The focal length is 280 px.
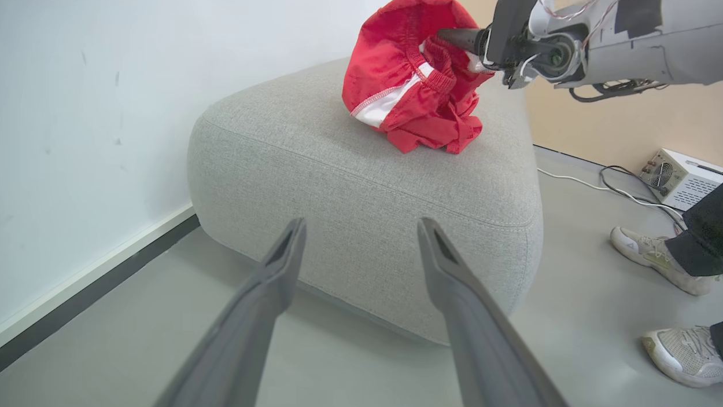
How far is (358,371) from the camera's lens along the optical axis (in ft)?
1.50

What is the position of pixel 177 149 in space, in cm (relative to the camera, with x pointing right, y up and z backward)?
(-35.3, 10.5, -53.5)

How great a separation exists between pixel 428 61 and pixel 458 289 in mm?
338

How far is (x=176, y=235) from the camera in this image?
58.5 centimetres

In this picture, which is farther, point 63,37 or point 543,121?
point 543,121

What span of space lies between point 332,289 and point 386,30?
367mm

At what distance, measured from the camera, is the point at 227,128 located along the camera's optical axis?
0.40 metres

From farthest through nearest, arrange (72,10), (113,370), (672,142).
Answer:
(672,142) → (113,370) → (72,10)

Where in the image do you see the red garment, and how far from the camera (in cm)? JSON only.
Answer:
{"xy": [415, 94], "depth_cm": 32.8}

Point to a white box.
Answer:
(683,175)

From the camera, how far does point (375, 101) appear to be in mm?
334

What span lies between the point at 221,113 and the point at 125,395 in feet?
1.43

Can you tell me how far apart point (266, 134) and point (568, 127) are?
132.3 cm

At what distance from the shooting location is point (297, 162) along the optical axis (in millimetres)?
373

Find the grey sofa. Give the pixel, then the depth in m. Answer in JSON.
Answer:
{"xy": [365, 187], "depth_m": 0.354}

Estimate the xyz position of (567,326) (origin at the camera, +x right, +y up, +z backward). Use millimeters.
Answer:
(440, -263, -572)

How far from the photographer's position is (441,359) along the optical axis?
19.32 inches

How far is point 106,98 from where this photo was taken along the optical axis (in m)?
0.40

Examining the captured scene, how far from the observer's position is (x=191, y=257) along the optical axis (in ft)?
1.89
